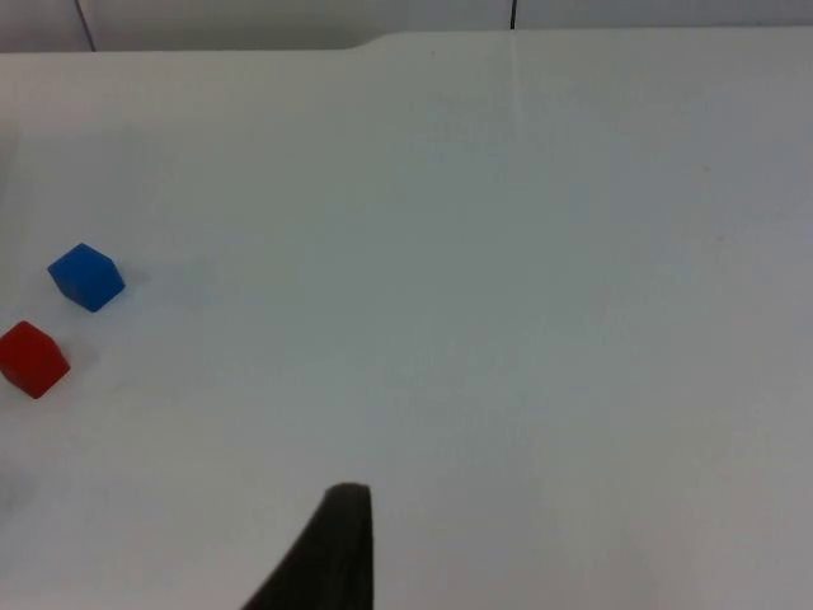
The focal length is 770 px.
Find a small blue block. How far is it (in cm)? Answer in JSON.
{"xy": [85, 276], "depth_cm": 50.0}
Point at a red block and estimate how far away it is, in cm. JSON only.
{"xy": [32, 361], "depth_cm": 46.1}
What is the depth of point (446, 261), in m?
0.54
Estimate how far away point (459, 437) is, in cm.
44.7
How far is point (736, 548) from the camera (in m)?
0.40
